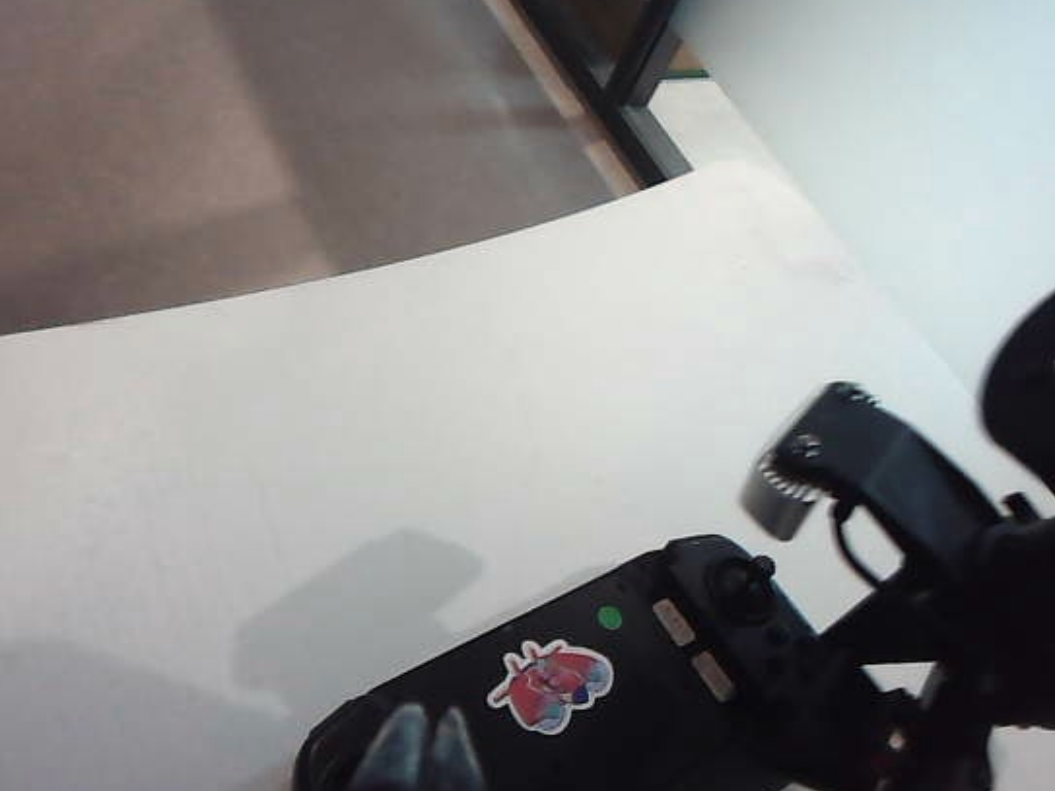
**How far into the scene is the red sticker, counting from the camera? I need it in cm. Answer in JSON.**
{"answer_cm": 33.3}

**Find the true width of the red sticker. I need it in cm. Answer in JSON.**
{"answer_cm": 3.5}

